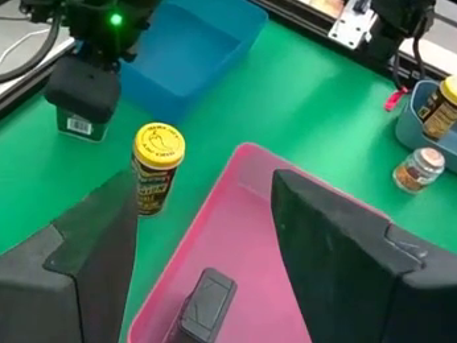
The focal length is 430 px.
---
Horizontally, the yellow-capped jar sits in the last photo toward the left.
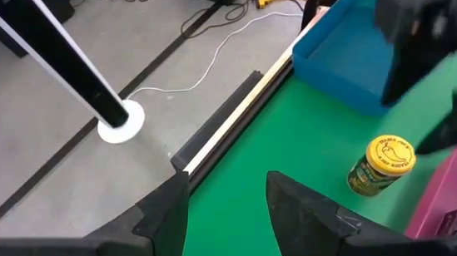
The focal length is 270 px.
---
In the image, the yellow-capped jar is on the right.
